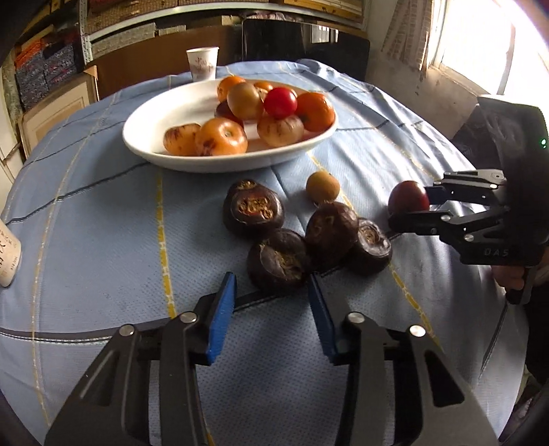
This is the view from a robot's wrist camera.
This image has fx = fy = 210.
(1) If the image is revealed gradually from the bottom up, which of the paper cup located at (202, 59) or the dark brown fruit located at (279, 263) appears first?
Solution: The dark brown fruit.
(2) Moving the dark brown fruit located at (279, 263) and the small orange fruit located at (231, 81) only sideways so that one eclipses the other as seen from the camera, which does the eclipsing, the dark brown fruit located at (279, 263) or the small orange fruit located at (231, 81)?
Solution: The dark brown fruit.
